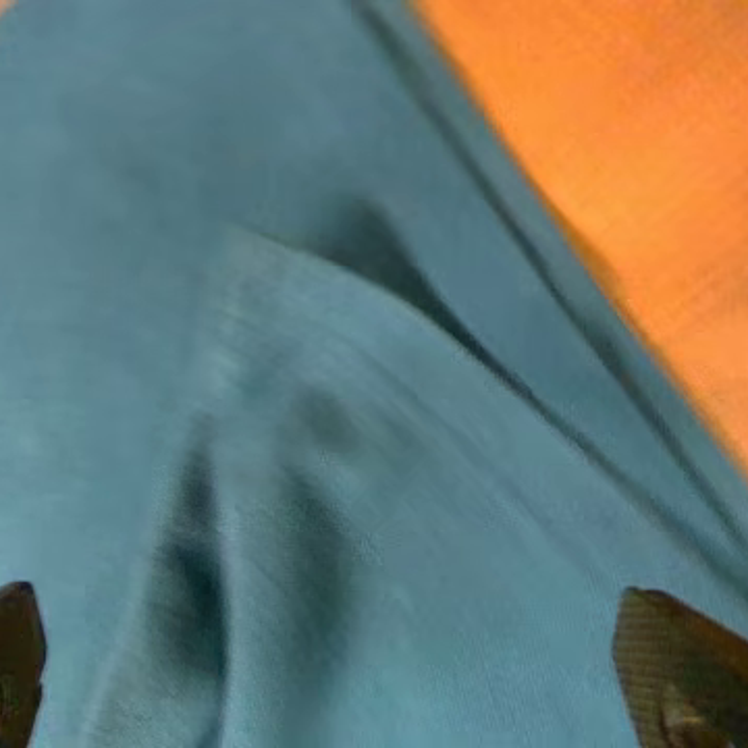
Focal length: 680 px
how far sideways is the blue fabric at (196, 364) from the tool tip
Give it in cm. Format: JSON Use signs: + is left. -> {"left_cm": 4.4}
